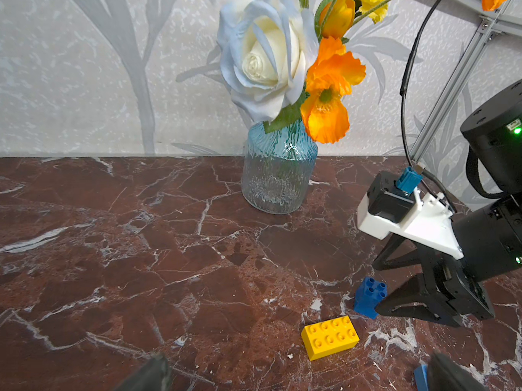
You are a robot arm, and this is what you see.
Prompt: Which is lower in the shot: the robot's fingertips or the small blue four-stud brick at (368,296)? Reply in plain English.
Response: In the shot, the robot's fingertips appear lower than the small blue four-stud brick at (368,296).

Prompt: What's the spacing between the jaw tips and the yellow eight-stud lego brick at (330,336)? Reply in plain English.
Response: 23.0cm away.

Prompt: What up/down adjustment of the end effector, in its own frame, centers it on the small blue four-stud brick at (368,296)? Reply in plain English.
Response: The gripper should go 15.3cm down.

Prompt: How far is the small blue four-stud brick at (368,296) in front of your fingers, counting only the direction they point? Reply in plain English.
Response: 20.3cm more.

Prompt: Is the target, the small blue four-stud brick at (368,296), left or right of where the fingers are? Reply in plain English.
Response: Easy: right.

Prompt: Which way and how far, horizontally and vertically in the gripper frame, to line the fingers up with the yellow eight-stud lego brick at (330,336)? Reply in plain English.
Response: Move the gripper 3.9cm right and 16.7cm down.

